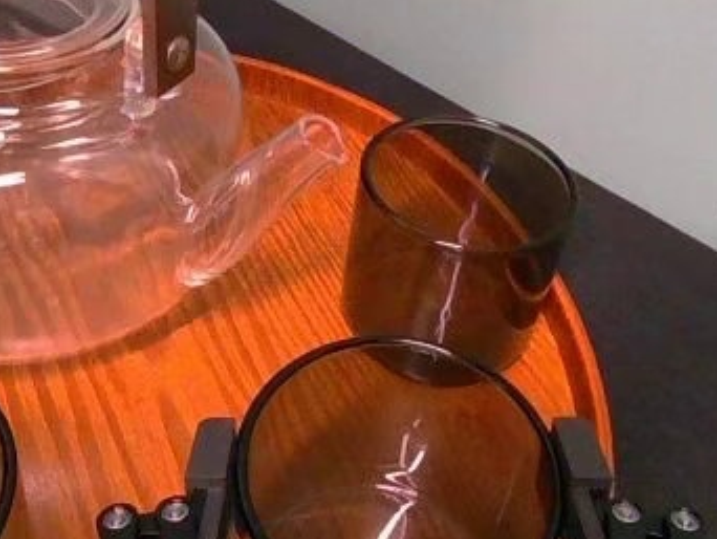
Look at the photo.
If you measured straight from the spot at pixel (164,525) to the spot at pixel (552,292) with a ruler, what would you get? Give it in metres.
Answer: 0.174 metres
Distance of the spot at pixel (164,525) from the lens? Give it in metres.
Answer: 0.154 metres
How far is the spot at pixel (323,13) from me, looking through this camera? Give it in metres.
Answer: 0.465 metres
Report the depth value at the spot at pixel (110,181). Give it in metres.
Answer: 0.224 metres
